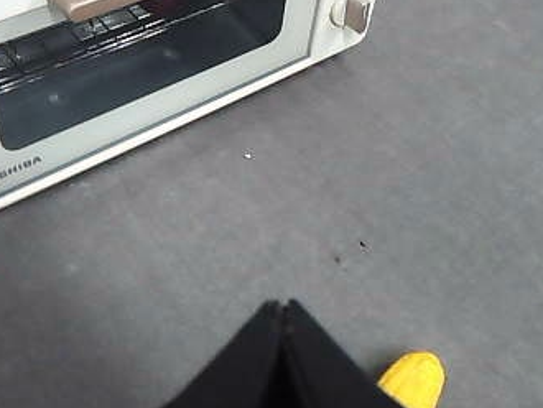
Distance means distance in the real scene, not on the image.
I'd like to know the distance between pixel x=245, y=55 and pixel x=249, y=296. About 18.3 cm
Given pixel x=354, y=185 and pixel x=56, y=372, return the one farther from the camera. Pixel x=354, y=185
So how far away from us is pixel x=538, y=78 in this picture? About 68.0 cm
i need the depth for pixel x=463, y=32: About 70.9 cm
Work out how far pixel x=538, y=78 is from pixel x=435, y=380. About 35.1 cm
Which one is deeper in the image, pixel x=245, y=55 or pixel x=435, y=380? Pixel x=245, y=55
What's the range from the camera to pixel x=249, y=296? About 51.3 cm
